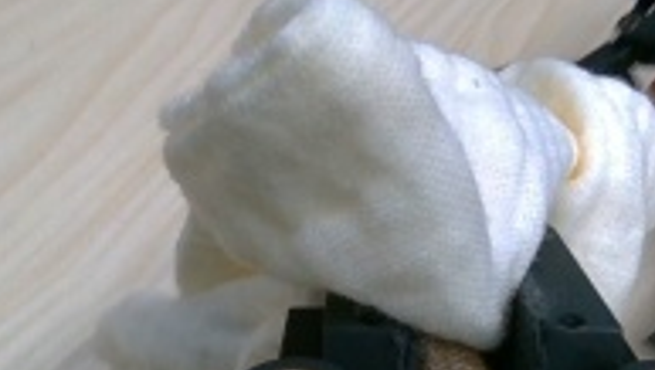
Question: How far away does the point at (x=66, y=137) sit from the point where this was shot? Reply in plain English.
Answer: The point at (x=66, y=137) is at a depth of 24.2 centimeters.

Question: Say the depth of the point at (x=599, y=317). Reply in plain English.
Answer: The estimated depth of the point at (x=599, y=317) from the camera is 8.0 centimeters.

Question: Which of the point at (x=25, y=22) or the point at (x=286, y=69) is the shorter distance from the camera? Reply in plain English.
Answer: Weighing the point at (x=25, y=22) against the point at (x=286, y=69) for camera distance, the nearer is the point at (x=286, y=69).

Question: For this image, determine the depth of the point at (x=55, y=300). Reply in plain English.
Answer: The distance from the camera to the point at (x=55, y=300) is 20.2 centimeters.

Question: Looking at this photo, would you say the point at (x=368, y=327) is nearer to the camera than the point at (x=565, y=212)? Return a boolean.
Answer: true

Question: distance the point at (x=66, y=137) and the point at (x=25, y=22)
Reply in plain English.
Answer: The direct distance between the point at (x=66, y=137) and the point at (x=25, y=22) works out to 6.2 centimeters.

